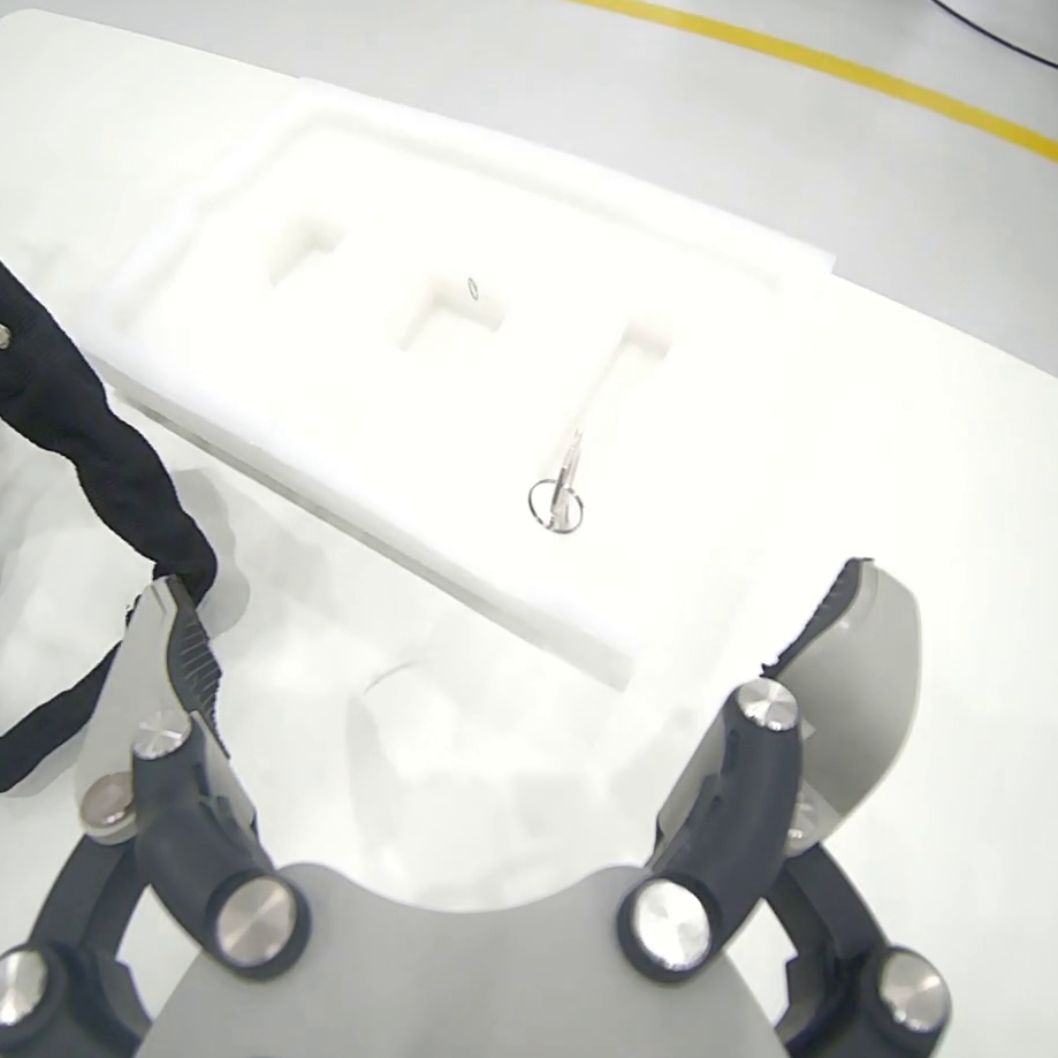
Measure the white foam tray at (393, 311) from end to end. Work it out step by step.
Real span ≈ 32.2 cm
Opposite edges: (182, 200), (757, 487)
Span in pixels = √((757 - 182)² + (487 - 200)²) = 643 px
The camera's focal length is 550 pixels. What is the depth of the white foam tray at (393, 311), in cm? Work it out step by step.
Distance from the camera = focal length · real span / span in pixels = 550 · 32.2 / 643 = 27.5 cm
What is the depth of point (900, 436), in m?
0.245
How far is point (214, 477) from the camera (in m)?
0.269
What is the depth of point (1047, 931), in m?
0.180
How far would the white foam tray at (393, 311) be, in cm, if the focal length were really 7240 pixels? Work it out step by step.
Distance from the camera = focal length · real span / span in pixels = 7240 · 32.2 / 643 = 362.6 cm
